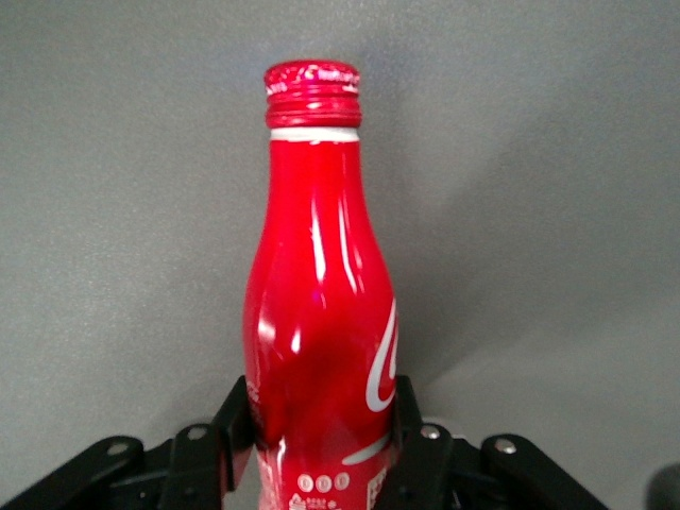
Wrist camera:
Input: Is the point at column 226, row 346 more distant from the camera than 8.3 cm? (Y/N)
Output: Y.
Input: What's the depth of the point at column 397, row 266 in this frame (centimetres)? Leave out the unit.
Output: 15.9
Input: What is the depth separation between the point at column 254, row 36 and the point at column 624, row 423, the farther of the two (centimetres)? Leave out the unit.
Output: 3.7
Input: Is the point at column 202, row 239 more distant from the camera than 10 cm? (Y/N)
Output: Y.
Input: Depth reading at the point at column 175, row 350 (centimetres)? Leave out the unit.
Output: 16.6
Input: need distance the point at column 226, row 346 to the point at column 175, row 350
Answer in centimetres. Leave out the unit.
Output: 2.1
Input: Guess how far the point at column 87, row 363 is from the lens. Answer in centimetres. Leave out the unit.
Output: 16.8
